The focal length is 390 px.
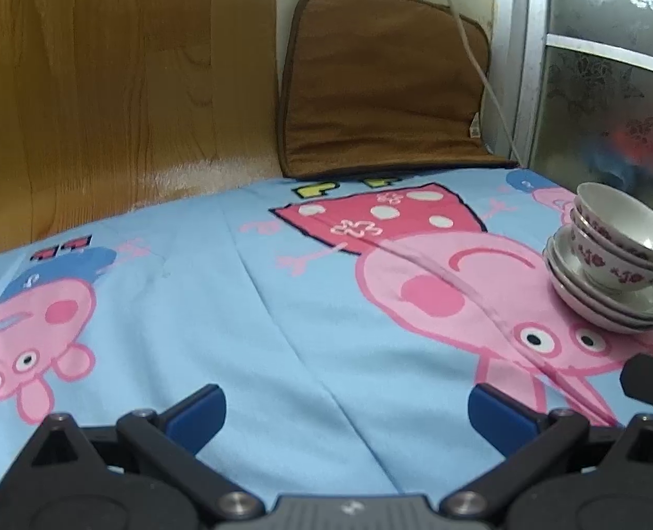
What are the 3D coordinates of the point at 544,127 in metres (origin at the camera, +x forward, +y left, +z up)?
(0.620, -0.409, 0.273)

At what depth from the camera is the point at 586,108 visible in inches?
20.51

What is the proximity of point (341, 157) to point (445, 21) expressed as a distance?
0.994 feet

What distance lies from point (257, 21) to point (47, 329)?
17.43 inches

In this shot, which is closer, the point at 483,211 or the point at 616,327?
the point at 616,327

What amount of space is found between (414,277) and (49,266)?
345mm

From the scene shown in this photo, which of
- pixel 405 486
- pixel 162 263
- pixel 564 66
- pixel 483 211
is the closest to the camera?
pixel 405 486

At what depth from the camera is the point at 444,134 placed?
627mm

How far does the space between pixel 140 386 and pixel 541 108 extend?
756 mm

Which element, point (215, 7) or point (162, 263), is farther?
point (215, 7)

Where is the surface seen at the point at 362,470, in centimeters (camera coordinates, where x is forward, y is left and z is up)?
(15.0, -1.5, -8.9)

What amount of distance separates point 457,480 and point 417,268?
17.1 centimetres

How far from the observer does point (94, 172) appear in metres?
0.438

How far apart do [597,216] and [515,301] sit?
0.283 feet

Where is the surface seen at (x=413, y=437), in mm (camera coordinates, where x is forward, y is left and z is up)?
(164, -40, -80)

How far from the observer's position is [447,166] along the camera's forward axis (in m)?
0.524

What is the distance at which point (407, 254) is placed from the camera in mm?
298

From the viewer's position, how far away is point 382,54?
0.514 m

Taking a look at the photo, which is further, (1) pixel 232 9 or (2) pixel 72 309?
(1) pixel 232 9

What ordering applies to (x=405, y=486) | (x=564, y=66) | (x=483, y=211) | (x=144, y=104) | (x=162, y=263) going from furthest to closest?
(x=564, y=66) > (x=144, y=104) > (x=483, y=211) > (x=162, y=263) > (x=405, y=486)

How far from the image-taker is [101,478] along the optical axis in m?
0.057

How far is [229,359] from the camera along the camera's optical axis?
0.208 metres

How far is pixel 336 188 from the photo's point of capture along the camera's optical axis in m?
0.456
